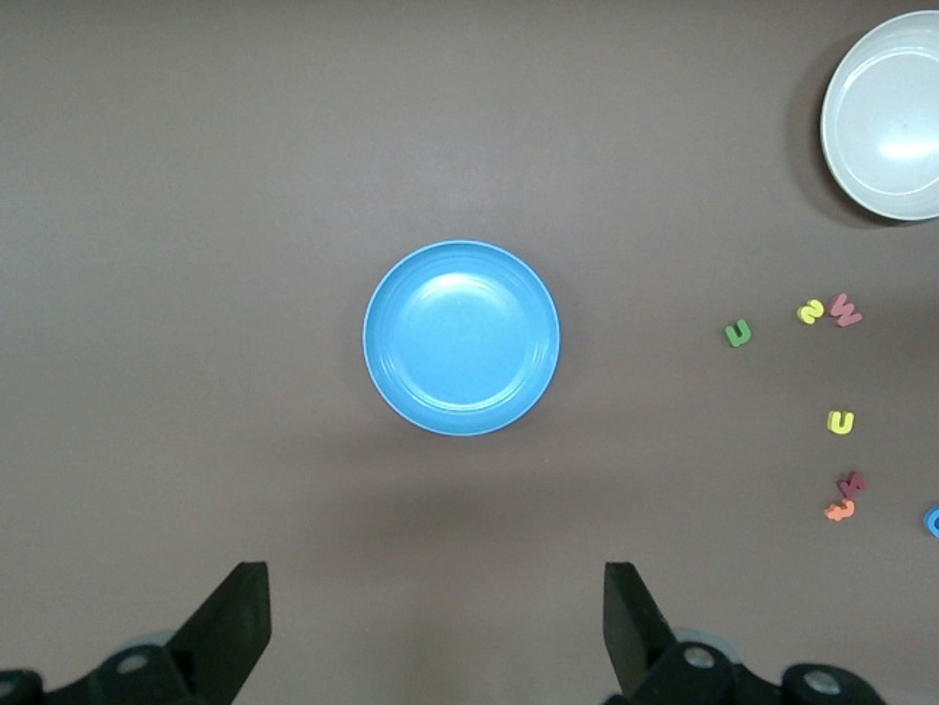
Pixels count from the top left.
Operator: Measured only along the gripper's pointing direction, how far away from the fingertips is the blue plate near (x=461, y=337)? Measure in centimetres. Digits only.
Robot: 43.3
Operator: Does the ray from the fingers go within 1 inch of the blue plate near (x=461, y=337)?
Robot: No
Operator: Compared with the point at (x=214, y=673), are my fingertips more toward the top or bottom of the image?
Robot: Top
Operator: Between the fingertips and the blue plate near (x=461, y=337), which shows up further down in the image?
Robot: The fingertips
